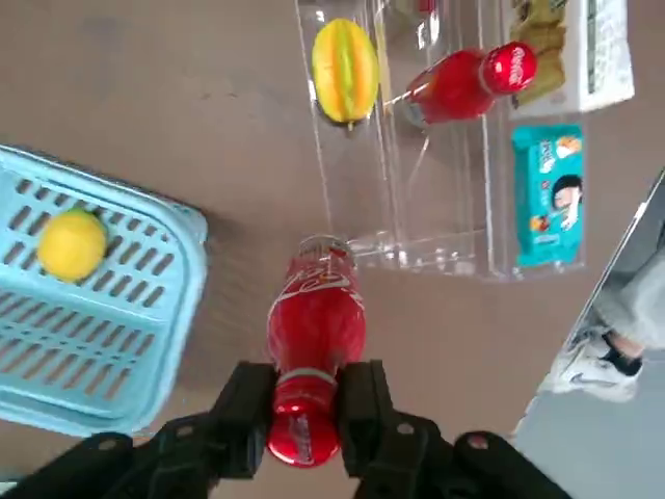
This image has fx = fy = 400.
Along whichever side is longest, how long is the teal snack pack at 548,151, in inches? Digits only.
4.6
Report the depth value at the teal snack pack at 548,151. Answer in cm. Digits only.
32.4
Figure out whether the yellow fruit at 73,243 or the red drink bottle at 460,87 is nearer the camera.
red drink bottle
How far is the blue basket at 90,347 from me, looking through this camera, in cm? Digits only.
45.1
